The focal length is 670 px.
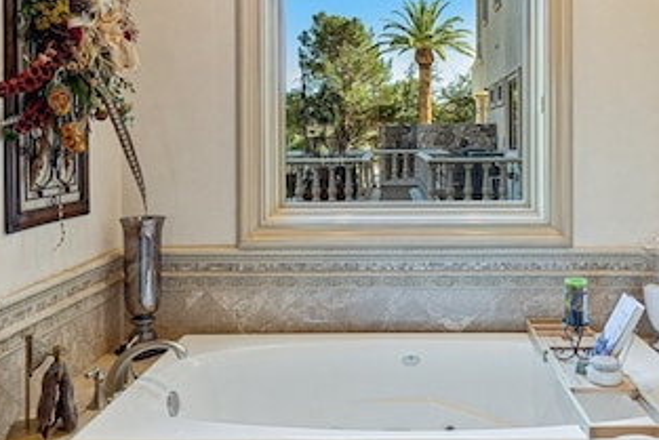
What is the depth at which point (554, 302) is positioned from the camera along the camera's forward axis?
229cm

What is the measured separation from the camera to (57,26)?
166 cm

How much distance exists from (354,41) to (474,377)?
4.18 ft

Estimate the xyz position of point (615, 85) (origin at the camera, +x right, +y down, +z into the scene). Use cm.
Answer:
(99, -46, 219)

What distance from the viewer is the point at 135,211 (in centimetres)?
241

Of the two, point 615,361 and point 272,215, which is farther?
point 272,215

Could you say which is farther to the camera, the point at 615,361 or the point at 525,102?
the point at 525,102

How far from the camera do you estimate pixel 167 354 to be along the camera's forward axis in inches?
86.8

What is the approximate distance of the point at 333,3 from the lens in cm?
244

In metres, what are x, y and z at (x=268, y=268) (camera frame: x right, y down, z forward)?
(-0.20, 0.16, 2.37)

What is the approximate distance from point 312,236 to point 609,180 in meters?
1.05

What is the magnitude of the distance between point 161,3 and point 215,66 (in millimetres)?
288

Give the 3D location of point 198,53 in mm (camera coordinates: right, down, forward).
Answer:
(-448, -581, 2313)

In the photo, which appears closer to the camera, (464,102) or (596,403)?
(596,403)

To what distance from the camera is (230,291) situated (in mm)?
2393

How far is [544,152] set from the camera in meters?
2.31

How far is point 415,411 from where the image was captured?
7.29 ft

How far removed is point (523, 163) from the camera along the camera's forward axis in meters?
2.42

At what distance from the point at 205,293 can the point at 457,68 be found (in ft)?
4.04

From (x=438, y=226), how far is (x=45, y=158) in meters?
1.27

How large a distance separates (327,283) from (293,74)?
79 centimetres
